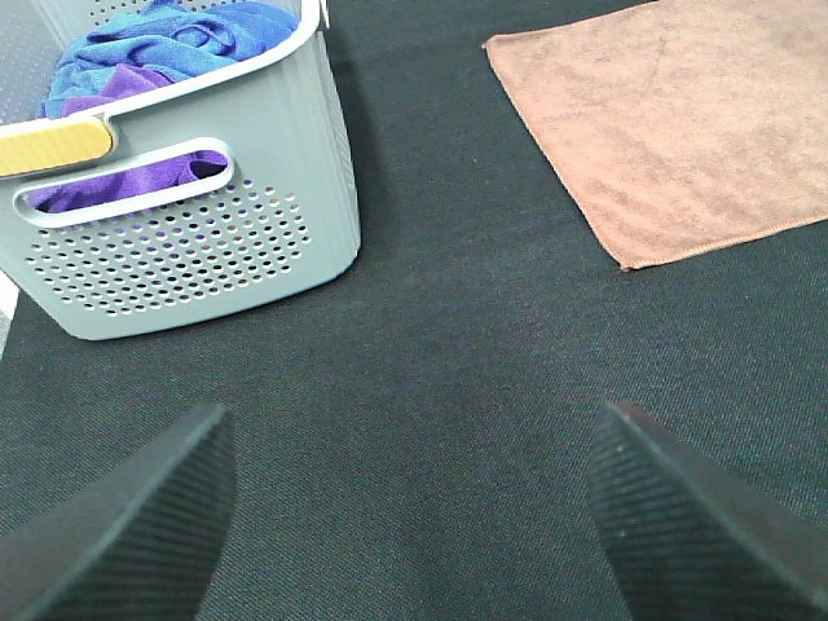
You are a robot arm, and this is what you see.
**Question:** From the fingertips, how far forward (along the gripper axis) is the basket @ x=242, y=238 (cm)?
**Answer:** 29.6 cm

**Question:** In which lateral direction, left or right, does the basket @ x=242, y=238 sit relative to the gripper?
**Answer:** left

